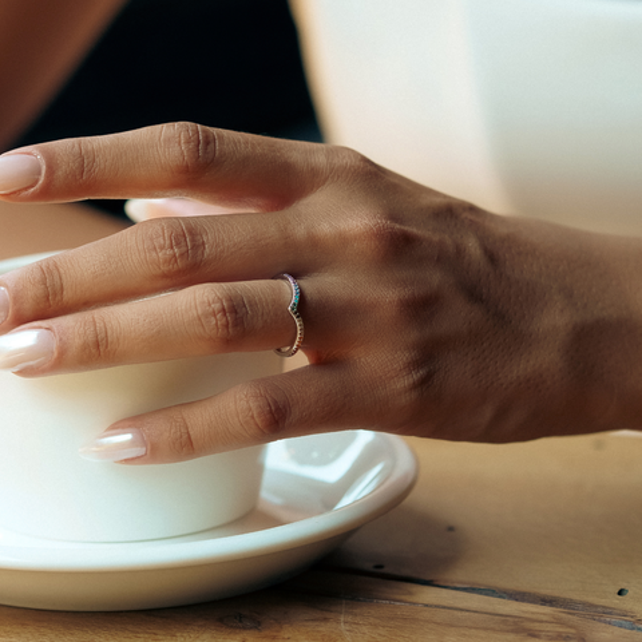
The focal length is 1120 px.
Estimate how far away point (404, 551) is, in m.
0.280
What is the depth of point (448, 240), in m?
0.284
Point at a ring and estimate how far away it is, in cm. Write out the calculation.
Location: (293, 316)
Endpoints: (289, 274), (292, 356)
Size in pixels = sqrt((292 - 289)^2 + (356 - 274)^2) = 82 px
Real size: about 1.9 cm
Distance from the camera = focal length * real size / size in pixels = 1120 * 1.9 / 82 = 26.0 cm
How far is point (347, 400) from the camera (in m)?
0.258
